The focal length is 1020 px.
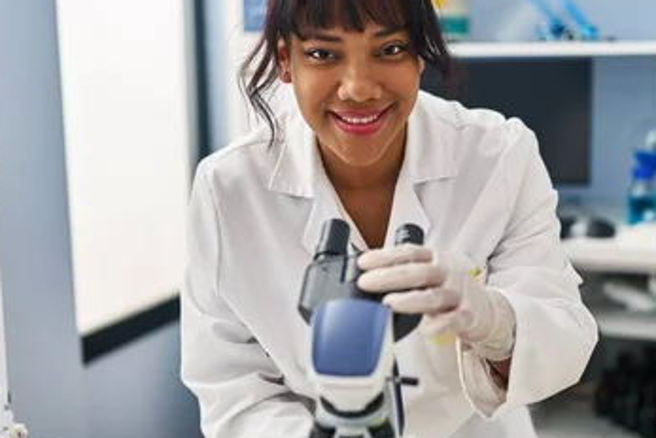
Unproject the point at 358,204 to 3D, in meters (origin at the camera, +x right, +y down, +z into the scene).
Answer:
(0.04, -0.02, 1.50)

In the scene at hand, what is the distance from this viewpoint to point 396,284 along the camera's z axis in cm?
95

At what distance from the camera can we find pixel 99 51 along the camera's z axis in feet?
9.50

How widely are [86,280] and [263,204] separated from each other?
5.07 ft

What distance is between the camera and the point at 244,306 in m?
1.42

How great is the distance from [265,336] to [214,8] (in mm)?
2070

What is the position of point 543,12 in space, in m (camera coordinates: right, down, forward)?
(0.59, -0.57, 2.81)

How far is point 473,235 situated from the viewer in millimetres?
1443

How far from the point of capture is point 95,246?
9.61ft

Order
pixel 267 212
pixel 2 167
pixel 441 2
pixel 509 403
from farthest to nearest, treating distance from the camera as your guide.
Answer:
pixel 441 2, pixel 2 167, pixel 267 212, pixel 509 403

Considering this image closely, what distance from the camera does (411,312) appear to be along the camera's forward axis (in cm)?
97

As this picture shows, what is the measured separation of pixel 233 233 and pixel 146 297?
1.77 m

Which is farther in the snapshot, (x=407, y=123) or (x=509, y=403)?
(x=407, y=123)

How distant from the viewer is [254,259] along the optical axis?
1447 mm

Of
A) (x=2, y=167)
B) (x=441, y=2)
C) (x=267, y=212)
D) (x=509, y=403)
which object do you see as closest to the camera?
(x=509, y=403)

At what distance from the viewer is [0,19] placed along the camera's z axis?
7.37ft

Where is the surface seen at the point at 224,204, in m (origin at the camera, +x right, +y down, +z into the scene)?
(-0.15, -0.02, 1.45)

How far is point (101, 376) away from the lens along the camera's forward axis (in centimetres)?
279

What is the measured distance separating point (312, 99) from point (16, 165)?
48.8 inches

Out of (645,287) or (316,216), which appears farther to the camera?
(645,287)

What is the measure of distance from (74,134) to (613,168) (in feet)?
5.03

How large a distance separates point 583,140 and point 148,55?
1.32 m

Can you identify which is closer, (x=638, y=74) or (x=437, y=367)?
(x=437, y=367)
